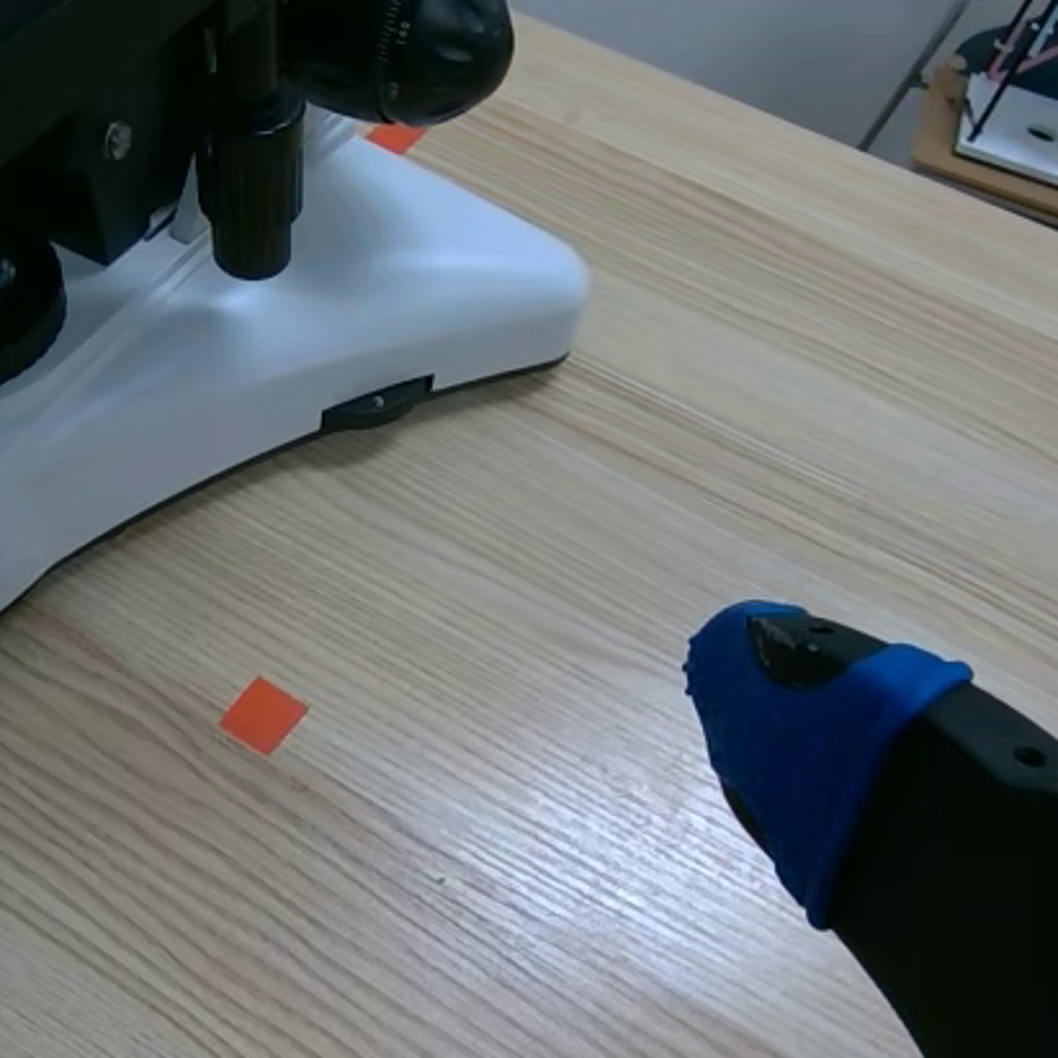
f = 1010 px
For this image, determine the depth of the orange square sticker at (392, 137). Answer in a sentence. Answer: Along the camera's viewing axis, the orange square sticker at (392, 137) is 17.3 inches out.
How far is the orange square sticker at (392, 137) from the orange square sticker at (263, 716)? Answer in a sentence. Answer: The distance of the orange square sticker at (392, 137) from the orange square sticker at (263, 716) is about 11.0 inches.
